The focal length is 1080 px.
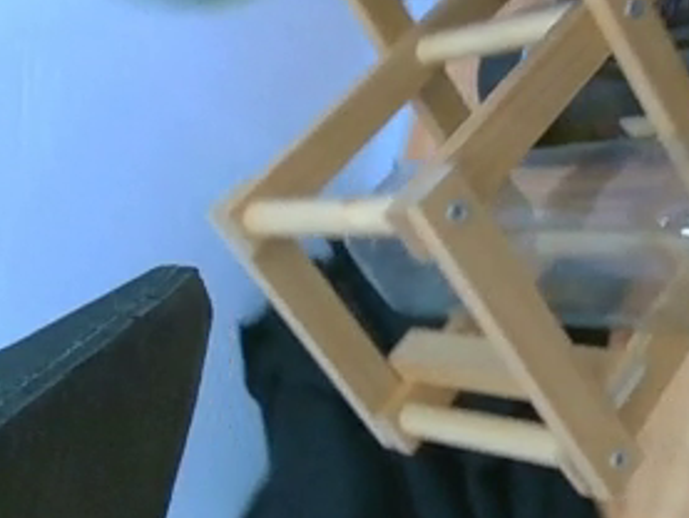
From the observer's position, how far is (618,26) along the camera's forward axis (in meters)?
0.347

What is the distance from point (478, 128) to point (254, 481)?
0.508 meters

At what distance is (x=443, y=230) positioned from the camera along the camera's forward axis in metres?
0.304

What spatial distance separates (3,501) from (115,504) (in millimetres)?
27

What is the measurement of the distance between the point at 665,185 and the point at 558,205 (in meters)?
0.039

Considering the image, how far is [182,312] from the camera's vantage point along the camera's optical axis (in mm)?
146

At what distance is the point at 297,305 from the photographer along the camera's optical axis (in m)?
0.418

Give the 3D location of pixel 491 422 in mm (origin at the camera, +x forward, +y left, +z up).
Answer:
(394, -55, -59)

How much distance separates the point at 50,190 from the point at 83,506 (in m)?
0.552

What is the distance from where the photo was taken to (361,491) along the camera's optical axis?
58.4 cm

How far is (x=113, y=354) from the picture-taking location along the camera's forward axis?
4.85 inches

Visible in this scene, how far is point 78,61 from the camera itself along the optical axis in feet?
2.063

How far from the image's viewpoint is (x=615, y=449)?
34.4cm

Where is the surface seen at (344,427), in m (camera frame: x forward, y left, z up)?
(0.609, -0.003, -0.092)

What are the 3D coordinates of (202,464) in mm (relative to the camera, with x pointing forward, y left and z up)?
(759, 91, -137)

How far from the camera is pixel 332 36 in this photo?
2.299 feet

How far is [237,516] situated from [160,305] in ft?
2.205
